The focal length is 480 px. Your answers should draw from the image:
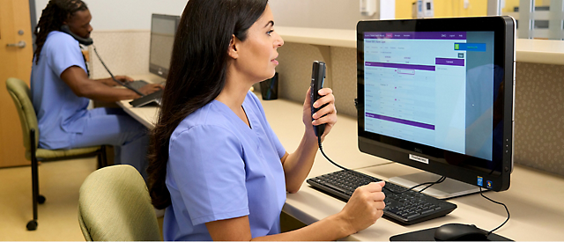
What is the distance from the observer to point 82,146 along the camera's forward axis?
98.7 inches

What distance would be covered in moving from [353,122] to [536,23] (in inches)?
91.4

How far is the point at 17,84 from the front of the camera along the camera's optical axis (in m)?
2.36

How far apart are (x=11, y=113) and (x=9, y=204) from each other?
0.93 m

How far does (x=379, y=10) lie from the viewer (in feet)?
13.2

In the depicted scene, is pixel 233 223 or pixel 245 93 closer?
pixel 233 223

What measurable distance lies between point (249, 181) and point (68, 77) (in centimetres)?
179

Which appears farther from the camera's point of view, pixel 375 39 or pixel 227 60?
pixel 375 39

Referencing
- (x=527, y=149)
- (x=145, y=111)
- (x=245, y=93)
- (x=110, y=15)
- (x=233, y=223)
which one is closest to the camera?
(x=233, y=223)

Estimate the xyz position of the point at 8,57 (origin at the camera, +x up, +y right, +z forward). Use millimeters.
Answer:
(439, -1893, 3342)

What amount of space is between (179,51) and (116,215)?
1.08 feet

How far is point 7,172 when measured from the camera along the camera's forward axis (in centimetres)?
338

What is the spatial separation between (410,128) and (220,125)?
44cm

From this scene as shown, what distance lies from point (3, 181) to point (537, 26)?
379 centimetres

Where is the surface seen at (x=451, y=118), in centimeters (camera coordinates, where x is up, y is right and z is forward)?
(1, 34, 97)

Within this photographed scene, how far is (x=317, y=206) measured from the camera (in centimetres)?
100

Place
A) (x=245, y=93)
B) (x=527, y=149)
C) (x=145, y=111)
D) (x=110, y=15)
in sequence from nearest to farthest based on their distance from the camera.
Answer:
1. (x=245, y=93)
2. (x=527, y=149)
3. (x=145, y=111)
4. (x=110, y=15)

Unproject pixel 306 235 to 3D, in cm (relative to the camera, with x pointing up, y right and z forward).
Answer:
(-20, 4, 86)

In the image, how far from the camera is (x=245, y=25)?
37.0 inches

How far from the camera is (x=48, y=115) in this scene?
95.6 inches

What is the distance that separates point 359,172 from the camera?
114 cm

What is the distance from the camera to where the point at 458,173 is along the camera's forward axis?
978 mm

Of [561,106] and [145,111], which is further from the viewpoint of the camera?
[145,111]
